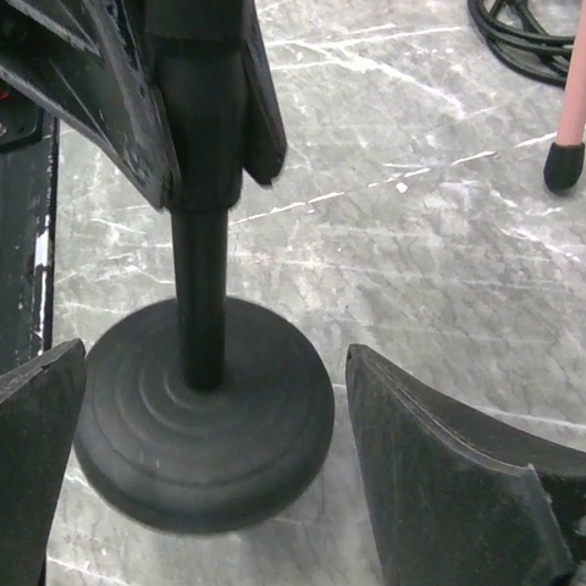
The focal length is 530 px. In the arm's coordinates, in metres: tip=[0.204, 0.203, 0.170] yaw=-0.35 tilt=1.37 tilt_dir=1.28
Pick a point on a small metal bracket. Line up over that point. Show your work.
Small metal bracket: at (5, 127)
Going straight down, the gripper lands at: (255, 408)
Gap right in the picture ≈ -0.247 m
Gap up in the picture ≈ 0.296 m
Picture right, in the arm's axes = (cos(yaw), sin(yaw)) = (cos(-0.35), sin(-0.35)) = (0.939, -0.343)
Picture up, in the arm's axes = (-sin(yaw), cos(yaw)) = (0.343, 0.939)
Move = gap right * picture right + gap up * picture up = -0.247 * (0.939, -0.343) + 0.296 * (0.343, 0.939) = (-0.130, 0.363) m
Target = tip + move = (0.204, 0.203) + (-0.130, 0.363) = (0.074, 0.566) m
Length of the move = sqrt((-0.130)^2 + 0.363^2) = 0.386 m
Lined up before moving (within 0.02 m)? 0.386 >= 0.02, so no
